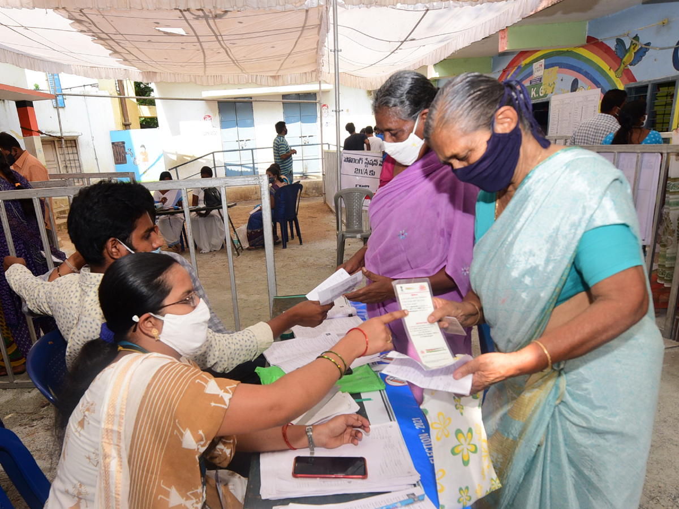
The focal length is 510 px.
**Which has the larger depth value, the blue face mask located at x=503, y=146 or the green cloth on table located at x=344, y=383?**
The green cloth on table

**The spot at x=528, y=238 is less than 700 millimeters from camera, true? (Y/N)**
N

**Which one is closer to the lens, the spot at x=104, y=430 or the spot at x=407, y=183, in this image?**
The spot at x=104, y=430

